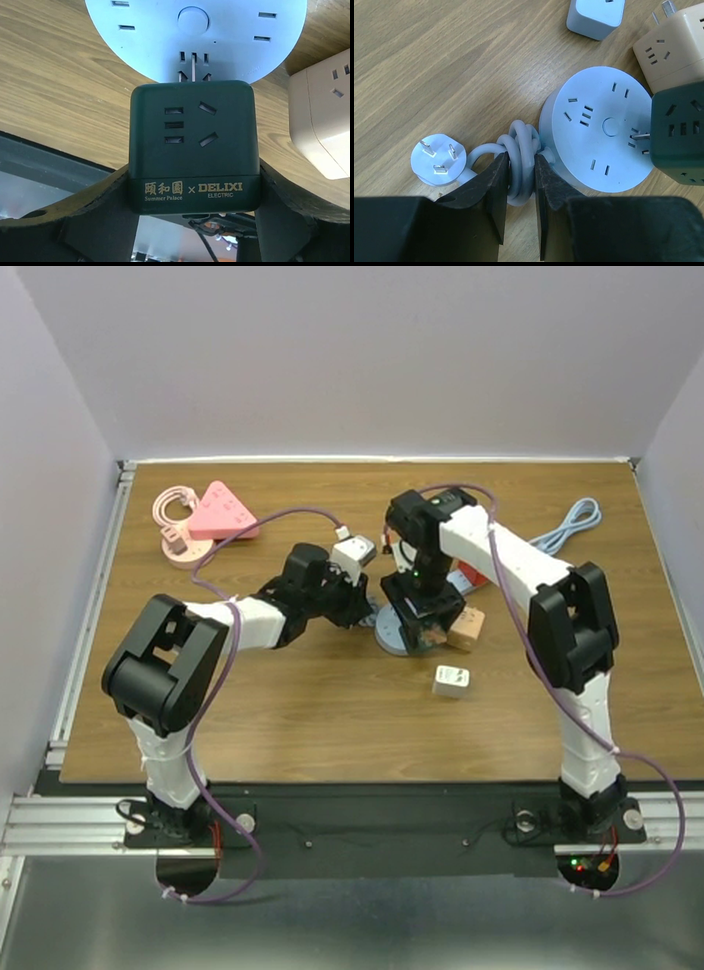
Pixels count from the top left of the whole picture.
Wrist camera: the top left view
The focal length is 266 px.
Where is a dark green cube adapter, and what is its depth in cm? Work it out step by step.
Location: (193, 143)
Edge pixels: (189, 82), (195, 214)
Span in pixels = √((195 - 189)² + (214 - 82)²) = 132 px
Physical span ≈ 5.7 cm
Depth = focal length · physical span / span in pixels = 266 · 5.7 / 132 = 11.5 cm
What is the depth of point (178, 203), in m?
0.108
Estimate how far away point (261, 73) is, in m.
0.144
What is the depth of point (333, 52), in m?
0.160
